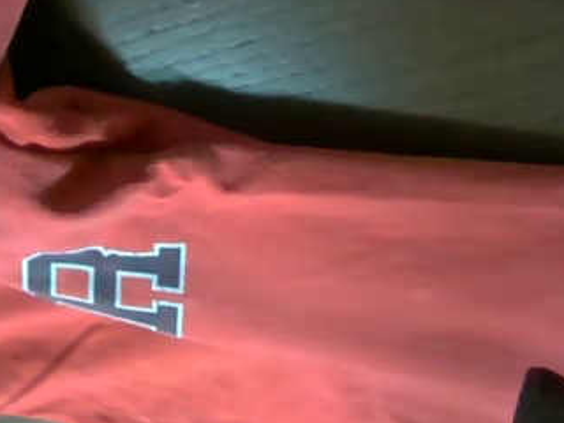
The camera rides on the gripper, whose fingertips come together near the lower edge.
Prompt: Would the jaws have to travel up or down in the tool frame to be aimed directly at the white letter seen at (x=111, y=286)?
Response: down

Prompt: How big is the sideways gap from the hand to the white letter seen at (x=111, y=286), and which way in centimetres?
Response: left: 3.8

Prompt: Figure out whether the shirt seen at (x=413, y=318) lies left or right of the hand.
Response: right

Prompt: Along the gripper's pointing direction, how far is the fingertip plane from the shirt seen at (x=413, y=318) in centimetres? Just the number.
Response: 9.2

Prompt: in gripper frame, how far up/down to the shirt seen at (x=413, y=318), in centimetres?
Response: down: 4.5

